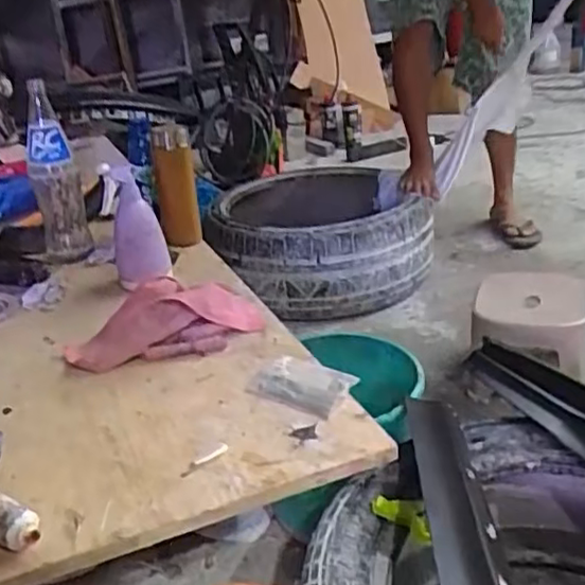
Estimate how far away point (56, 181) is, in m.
1.141
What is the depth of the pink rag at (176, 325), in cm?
92.2
